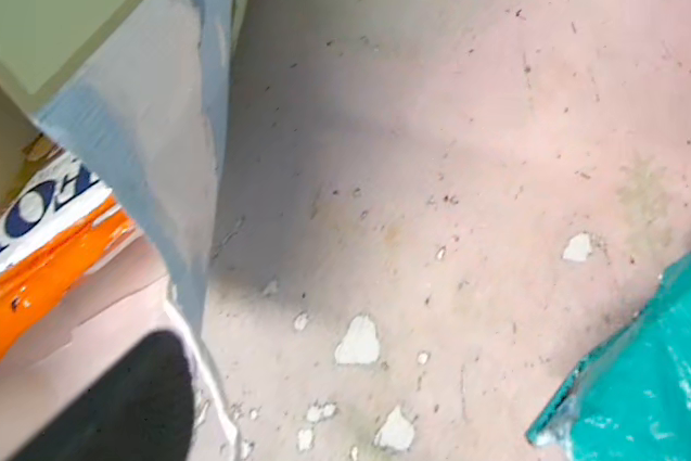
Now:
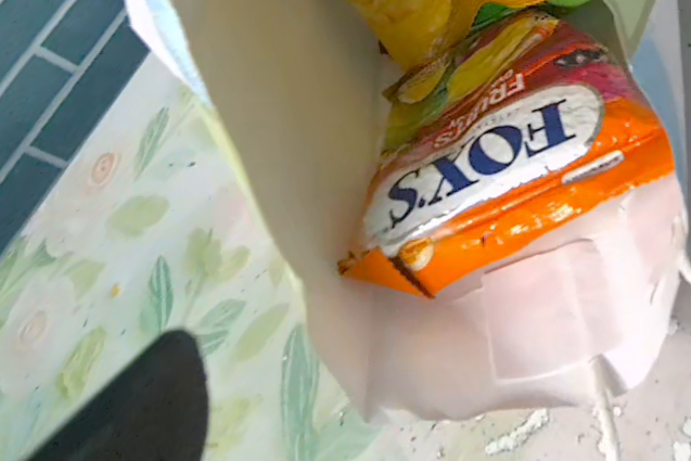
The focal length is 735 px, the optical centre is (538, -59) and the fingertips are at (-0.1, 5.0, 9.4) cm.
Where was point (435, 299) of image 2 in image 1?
[0, 369]
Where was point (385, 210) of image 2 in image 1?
out of view
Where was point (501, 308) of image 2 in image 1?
[79, 359]
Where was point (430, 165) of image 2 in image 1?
out of view
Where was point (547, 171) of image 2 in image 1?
[74, 222]
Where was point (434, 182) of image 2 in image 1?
out of view
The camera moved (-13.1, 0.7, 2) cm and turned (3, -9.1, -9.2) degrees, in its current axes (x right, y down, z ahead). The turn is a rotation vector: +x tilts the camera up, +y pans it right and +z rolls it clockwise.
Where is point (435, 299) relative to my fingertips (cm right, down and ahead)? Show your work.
Same point in image 1: (0, 369)
Lens distortion: small
Corrected for the turn = (0, 369) rotated by (-3, 9.1, 9.2) degrees = (93, 298)
Parallax in x = 93 − 435 = -342 px
Pixels from centre = 93 − 538 = -445 px
Depth = (focal length × move right − pixels from centre × move ahead) / parallax = (735 × (-13.1) − (-445) × 2) / (-342) = (-9628.5 − (-890)) / (-342) = -8738.5 / (-342) = 25.6 cm
Right of the camera ≈ -3.6 cm
Down from the camera ≈ 11.7 cm
Offset = (right, down, depth) − fingertips = (-3.6, 11.7, 25.6) − (-0.1, 5.0, 9.4) = (-3.5, 6.7, 16.2) cm
Would the fingertips close on that exact spot? no
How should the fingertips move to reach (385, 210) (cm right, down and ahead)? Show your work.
Same point in image 1: out of view, so can't triangulate
Depth by eye ≈ 25.9 cm
Right of the camera ≈ -5.4 cm
Down from the camera ≈ 8.9 cm
Offset = (right, down, depth) − fingertips = (-5.4, 8.9, 25.9) − (-0.1, 5.0, 9.4) = (-5.3, 3.9, 16.5) cm
Would the fingertips close on that exact spot? no
